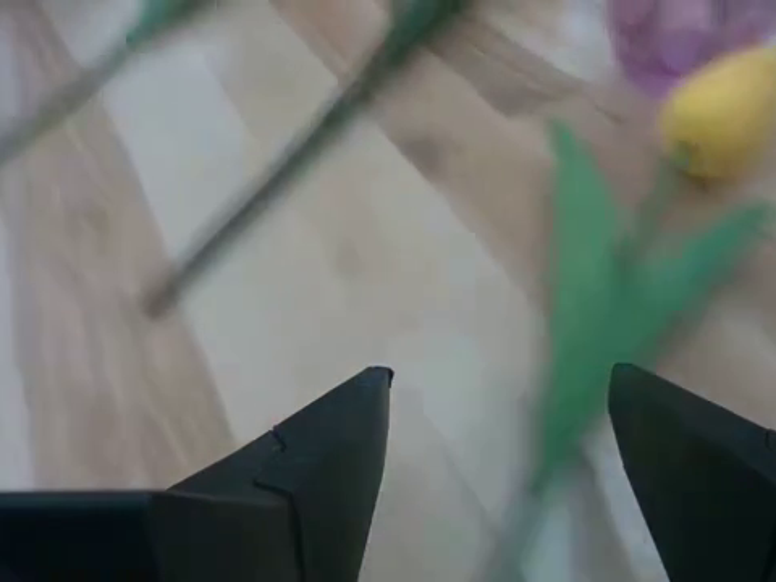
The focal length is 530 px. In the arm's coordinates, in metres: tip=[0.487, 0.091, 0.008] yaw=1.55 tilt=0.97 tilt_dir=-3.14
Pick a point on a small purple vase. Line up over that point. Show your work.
Small purple vase: at (670, 33)
Spot straight below the gripper: (497, 426)
Offset right in the picture ~ 0.071 m
Offset up in the picture ~ 0.145 m
Picture right, in the arm's axes = (cos(yaw), sin(yaw)) = (cos(1.55), sin(1.55)) = (0.021, 1.000)
Picture up, in the arm's axes = (-sin(yaw), cos(yaw)) = (-1.000, 0.021)
Move = offset right * picture right + offset up * picture up = 0.071 * (0.021, 1.000) + 0.145 * (-1.000, 0.021) = (-0.144, 0.074) m
New position = tip + move = (0.487, 0.091) + (-0.144, 0.074) = (0.343, 0.165) m
Length of the move = sqrt((-0.144)**2 + 0.074**2) = 0.162 m
Lined up before the move (within 0.02 m)? 0.162 >= 0.02, so no
